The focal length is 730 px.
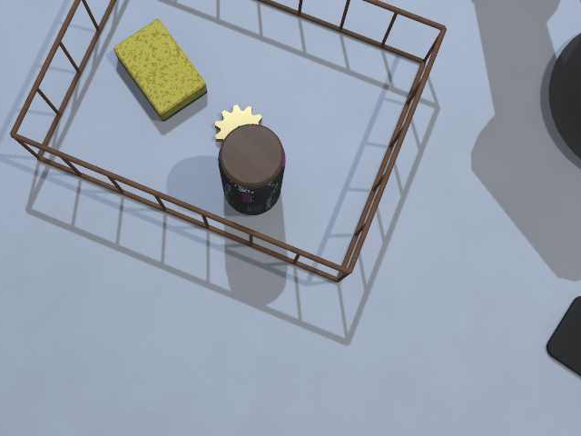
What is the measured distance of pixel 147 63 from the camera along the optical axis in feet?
2.50

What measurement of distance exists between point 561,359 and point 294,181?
326 mm

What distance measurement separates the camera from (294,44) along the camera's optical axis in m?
0.80

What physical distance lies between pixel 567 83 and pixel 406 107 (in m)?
0.18

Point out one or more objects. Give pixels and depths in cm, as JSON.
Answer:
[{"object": "jar", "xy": [251, 168], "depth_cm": 63.2}, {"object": "sponge", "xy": [161, 70], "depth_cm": 76.1}]

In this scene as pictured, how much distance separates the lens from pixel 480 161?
0.79m

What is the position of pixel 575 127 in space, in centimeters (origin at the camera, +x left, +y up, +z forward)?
(-30.3, 9.6, 79.1)

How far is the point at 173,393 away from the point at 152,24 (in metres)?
0.39

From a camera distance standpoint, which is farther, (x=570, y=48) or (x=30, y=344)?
(x=570, y=48)

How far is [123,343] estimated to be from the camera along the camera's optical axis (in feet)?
2.42

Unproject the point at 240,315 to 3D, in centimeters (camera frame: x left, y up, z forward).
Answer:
(5.2, -10.1, 75.0)

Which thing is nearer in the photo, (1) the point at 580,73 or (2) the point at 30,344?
(2) the point at 30,344

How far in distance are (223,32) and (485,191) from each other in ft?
1.09

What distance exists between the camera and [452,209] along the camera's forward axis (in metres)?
0.78

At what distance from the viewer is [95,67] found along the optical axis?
788mm

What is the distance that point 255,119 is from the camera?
775 mm

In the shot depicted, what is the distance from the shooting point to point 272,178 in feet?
2.08
